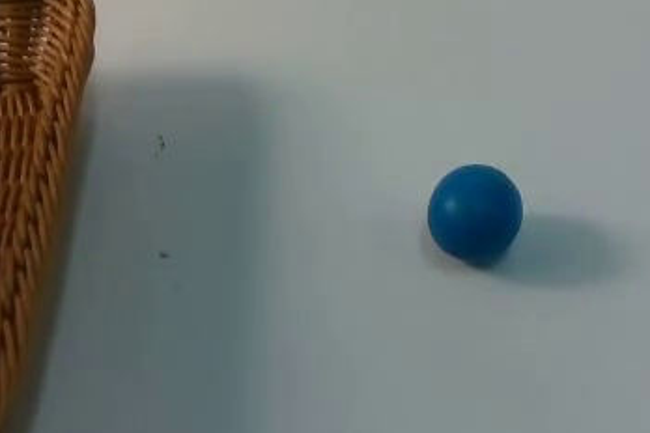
**open gripper how much for the small blue ball?**
Around 4.0 centimeters.

**Let me check the distance from the basket located at (27, 262) to the small blue ball located at (473, 215).**
Around 18.5 centimeters.

**What's the range from the camera to the small blue ball?**
Around 48.5 centimeters.

**What's the distance from my viewpoint to the basket?**
Around 44.3 centimeters.

